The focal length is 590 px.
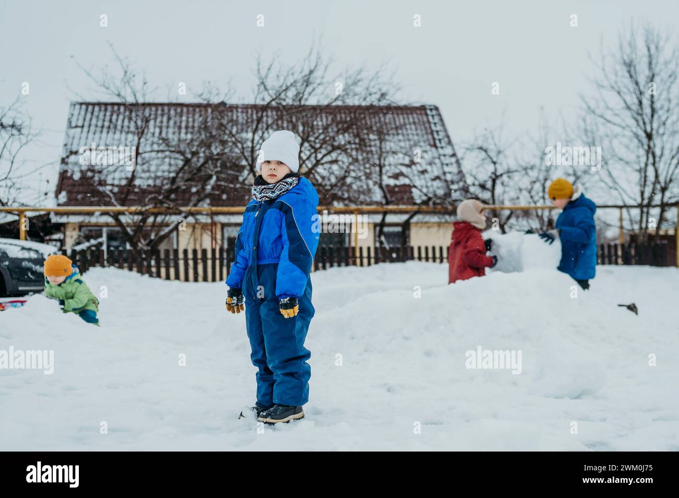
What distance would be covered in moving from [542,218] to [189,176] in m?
8.32

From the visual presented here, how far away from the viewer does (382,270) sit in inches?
476

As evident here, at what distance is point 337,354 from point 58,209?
8397 millimetres

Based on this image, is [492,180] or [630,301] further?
[492,180]

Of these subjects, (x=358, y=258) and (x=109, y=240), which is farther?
(x=109, y=240)

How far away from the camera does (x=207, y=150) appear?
13164 mm

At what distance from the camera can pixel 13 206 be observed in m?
11.6

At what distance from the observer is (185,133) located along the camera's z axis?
14.1 metres

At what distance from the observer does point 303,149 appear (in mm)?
13445

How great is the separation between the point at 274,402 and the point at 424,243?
52.2 feet

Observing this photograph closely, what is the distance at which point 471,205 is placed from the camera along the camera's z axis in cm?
657

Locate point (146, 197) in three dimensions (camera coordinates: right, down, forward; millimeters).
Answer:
(-4535, -1209, 13797)

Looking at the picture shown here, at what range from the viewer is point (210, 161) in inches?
530

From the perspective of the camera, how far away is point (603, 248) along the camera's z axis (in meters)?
13.0

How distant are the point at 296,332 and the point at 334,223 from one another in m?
10.4

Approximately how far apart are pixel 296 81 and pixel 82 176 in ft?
18.4

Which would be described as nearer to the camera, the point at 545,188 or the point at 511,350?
the point at 511,350

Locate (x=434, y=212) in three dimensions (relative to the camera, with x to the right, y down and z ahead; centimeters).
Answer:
(222, -85, 1370)

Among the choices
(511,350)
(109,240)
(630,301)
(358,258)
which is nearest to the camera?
(511,350)

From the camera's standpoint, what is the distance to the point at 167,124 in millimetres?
14742

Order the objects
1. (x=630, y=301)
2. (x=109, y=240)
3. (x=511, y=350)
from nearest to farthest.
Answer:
1. (x=511, y=350)
2. (x=630, y=301)
3. (x=109, y=240)

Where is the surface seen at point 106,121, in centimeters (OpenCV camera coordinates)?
(-752, -411, 1898)

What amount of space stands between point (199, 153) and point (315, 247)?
1055 centimetres
